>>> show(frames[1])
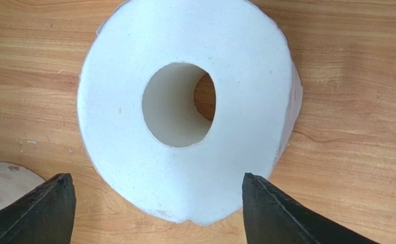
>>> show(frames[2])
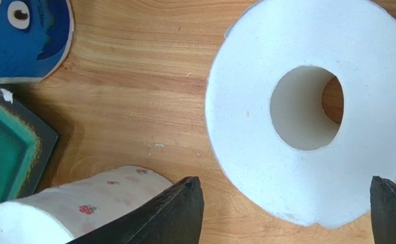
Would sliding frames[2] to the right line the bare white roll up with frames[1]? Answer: no
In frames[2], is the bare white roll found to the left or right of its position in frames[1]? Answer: right
